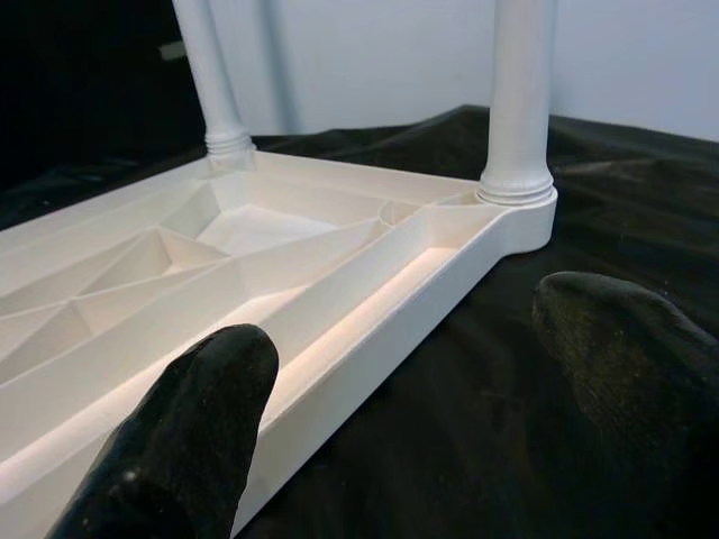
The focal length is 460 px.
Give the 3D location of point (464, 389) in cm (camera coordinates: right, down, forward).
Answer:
(4.7, 5.7, 20.5)

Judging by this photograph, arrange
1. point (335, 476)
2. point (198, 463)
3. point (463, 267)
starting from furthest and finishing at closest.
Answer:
point (463, 267) → point (335, 476) → point (198, 463)

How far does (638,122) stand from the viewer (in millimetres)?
391

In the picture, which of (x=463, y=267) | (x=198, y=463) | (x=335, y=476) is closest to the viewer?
(x=198, y=463)

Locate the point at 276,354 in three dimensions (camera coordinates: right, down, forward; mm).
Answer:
(-19, 20, 102)

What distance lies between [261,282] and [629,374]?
225 millimetres

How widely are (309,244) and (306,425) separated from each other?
13.6 centimetres

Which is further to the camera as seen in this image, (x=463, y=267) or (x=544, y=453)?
(x=463, y=267)

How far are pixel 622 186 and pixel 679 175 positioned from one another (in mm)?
46

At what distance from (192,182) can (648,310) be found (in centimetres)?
41.3

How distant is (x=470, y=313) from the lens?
253 mm

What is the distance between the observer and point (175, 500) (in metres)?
0.060

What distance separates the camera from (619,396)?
0.074 metres

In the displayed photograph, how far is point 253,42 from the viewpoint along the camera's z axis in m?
0.575

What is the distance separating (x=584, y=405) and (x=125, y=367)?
201 mm

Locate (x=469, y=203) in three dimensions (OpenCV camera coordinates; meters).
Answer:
(0.072, -0.040, 0.303)

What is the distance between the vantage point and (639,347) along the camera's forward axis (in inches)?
2.77

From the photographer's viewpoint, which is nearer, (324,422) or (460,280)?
(324,422)

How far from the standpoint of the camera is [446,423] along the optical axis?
0.187 m

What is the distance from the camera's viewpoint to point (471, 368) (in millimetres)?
216

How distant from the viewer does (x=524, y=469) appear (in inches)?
6.52

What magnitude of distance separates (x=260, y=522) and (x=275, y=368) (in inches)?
3.48
